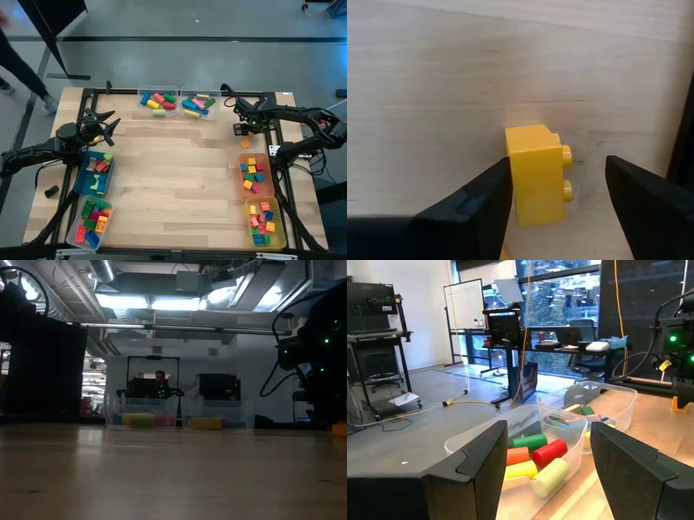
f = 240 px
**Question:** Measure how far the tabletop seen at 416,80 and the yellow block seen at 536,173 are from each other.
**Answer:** 66 mm

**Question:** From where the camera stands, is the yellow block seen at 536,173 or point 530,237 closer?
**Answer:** the yellow block seen at 536,173

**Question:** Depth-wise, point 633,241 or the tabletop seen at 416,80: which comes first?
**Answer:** point 633,241

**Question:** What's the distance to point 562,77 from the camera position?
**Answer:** 111 mm

